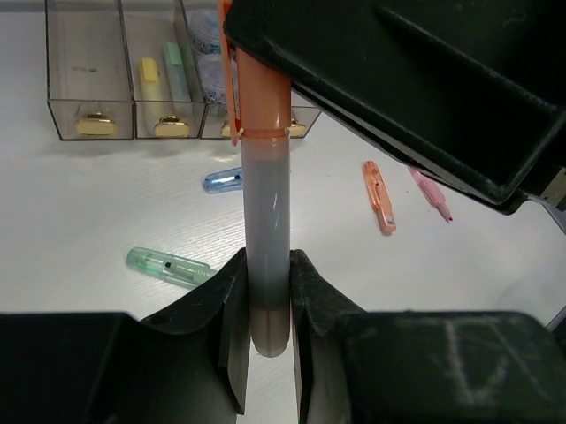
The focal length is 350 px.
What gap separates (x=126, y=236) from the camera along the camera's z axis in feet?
1.200

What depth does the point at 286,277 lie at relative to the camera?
4.17 inches

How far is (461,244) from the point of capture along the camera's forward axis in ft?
1.767

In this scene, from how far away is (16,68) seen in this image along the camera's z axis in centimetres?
40.4

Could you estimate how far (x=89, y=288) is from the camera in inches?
13.05

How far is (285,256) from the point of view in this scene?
0.111 metres

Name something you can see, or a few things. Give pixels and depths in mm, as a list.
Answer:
- orange-capped marker (267, 177): 98 mm

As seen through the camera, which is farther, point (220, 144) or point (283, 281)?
point (220, 144)

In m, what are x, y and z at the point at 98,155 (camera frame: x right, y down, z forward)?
(-0.214, -0.071, 0.394)

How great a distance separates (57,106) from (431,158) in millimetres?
380

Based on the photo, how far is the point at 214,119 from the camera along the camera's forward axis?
1.393 feet

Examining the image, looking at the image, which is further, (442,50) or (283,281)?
(283,281)

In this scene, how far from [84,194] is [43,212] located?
0.041m

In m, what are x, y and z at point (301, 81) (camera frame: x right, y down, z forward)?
(0.004, -0.033, 0.083)

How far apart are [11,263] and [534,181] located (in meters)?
0.396

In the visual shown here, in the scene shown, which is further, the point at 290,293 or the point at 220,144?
the point at 220,144

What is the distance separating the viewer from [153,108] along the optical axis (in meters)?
0.378

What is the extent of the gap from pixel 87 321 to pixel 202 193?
1.296 ft
